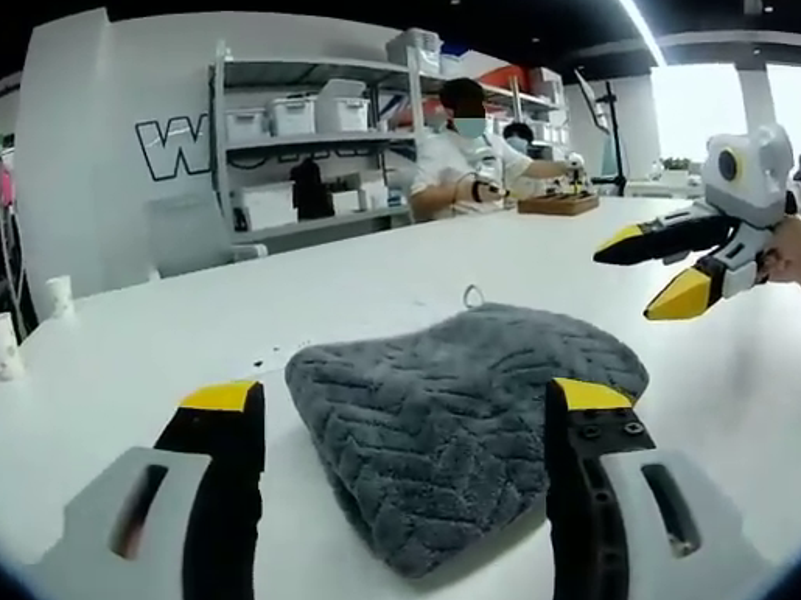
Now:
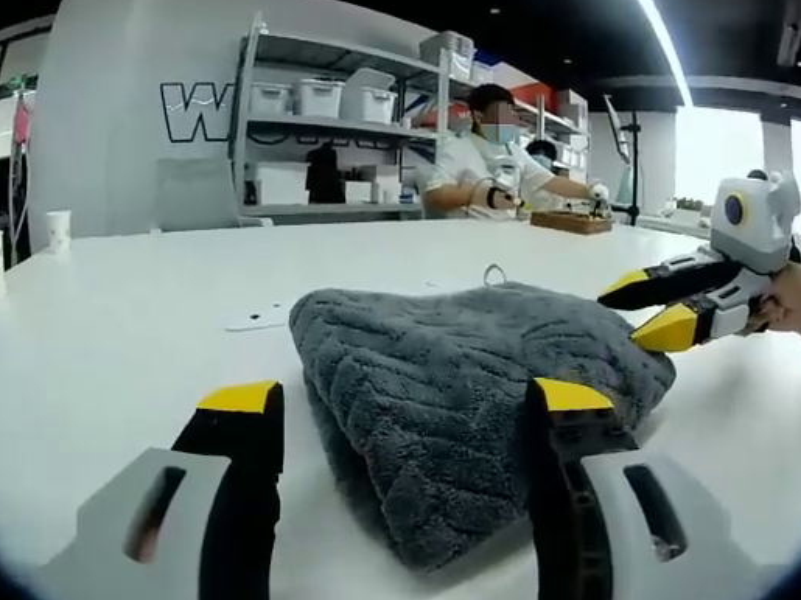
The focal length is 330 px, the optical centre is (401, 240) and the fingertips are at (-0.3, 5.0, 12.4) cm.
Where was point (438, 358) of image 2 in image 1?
[411, 405]
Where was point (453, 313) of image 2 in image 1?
[429, 350]
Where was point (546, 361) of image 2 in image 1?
[510, 395]
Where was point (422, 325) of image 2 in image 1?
[399, 370]
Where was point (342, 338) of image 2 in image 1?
[329, 395]
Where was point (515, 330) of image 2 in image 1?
[486, 362]
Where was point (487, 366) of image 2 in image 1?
[453, 407]
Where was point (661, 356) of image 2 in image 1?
[633, 361]
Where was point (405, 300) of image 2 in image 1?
[384, 344]
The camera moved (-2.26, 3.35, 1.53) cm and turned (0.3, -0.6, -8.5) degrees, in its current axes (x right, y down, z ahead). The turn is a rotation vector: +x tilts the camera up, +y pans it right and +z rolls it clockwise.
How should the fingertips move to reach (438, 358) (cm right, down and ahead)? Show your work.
In image 1: (411, 405)
Lens distortion: too large to triangulate
Estimated depth ≈ 13.7 cm
Right of the camera ≈ 1.6 cm
Down from the camera ≈ 5.2 cm
Offset = (right, down, depth) - fingertips = (1.6, 5.2, 13.7) - (-0.3, 5.0, 12.4) = (1.9, 0.2, 1.3) cm
Between the fingers? maybe
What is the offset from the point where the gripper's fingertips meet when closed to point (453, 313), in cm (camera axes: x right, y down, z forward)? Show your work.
In image 1: (429, 350)
Lens distortion: too large to triangulate
Estimated depth ≈ 19.4 cm
Right of the camera = (x - centre x) × depth / focal length = (453 - 401) × 19.4 / 330 = 3.1 cm
Down from the camera = (y - centre y) × depth / focal length = (313 - 240) × 19.4 / 330 = 4.3 cm
Offset = (right, down, depth) - fingertips = (3.1, 4.3, 19.4) - (-0.3, 5.0, 12.4) = (3.4, -0.7, 7.0) cm
Between the fingers? no
